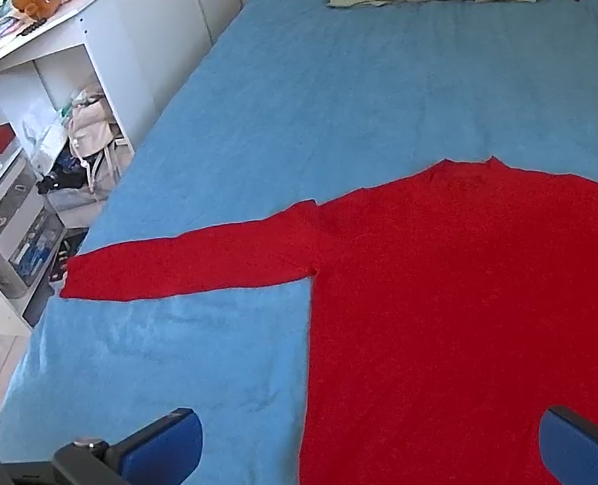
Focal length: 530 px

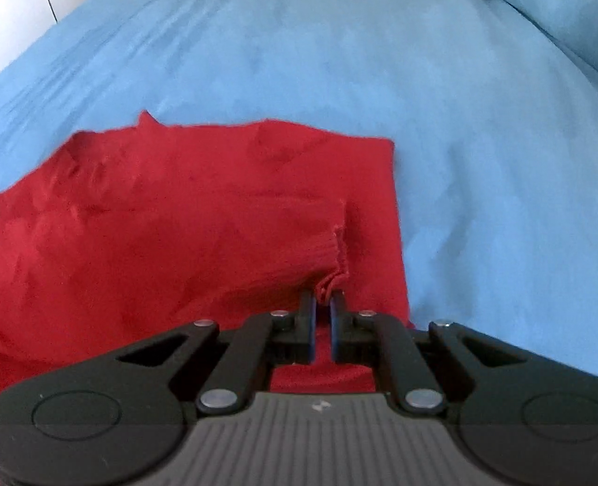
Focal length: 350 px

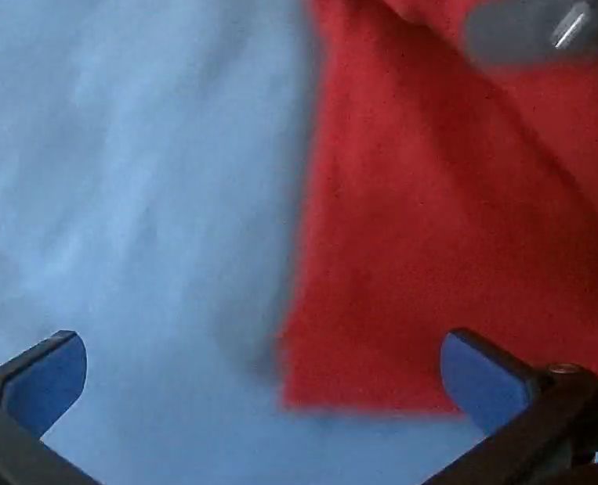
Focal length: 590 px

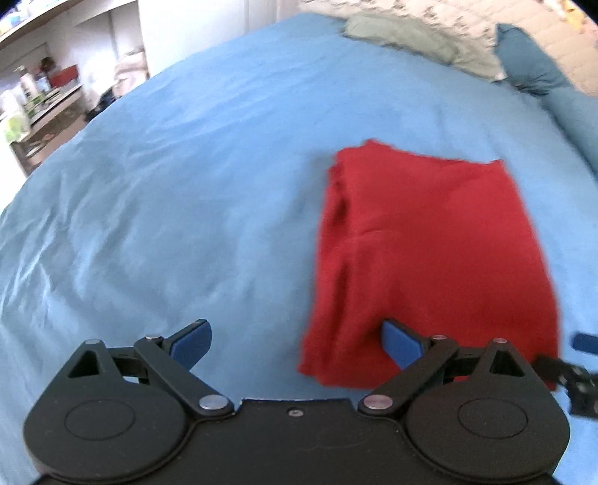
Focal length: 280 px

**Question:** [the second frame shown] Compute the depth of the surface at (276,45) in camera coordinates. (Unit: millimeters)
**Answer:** ~370 millimeters

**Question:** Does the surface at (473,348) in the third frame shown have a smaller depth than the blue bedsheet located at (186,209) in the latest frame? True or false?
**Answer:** true

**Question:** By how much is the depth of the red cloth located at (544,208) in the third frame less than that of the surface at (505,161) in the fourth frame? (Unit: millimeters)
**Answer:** 145 millimeters

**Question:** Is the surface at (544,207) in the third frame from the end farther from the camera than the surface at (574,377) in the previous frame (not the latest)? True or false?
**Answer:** true

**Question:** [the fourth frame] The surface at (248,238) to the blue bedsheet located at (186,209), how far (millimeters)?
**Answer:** ~69 millimeters

